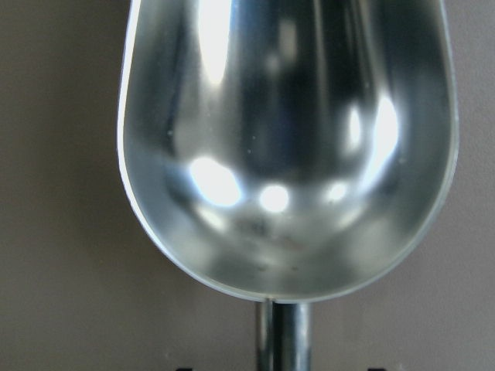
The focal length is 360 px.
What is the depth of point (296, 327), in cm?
11.1
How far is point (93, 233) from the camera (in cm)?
15.8
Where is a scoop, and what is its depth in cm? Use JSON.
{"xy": [288, 127], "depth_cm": 13.3}
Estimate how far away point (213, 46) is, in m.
0.13
